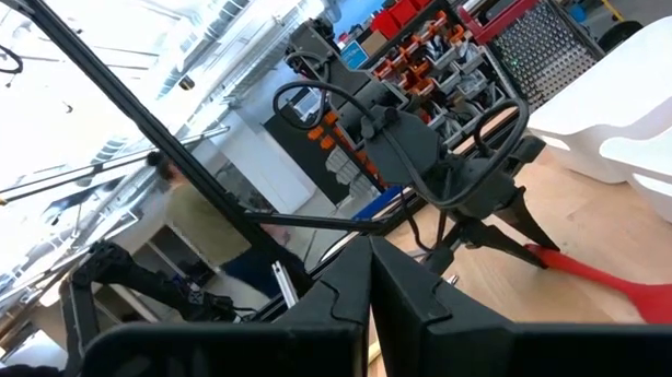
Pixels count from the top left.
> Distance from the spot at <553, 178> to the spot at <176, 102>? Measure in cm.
473.3cm
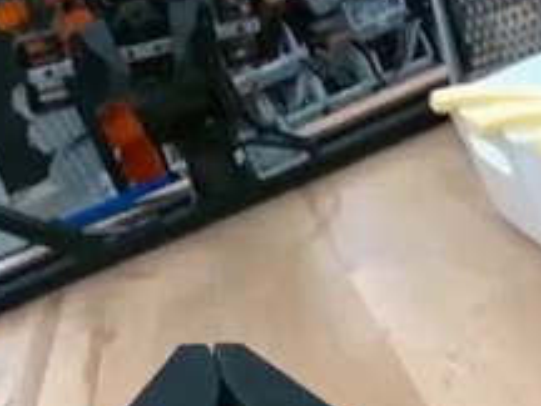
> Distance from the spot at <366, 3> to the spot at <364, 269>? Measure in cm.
190.4cm
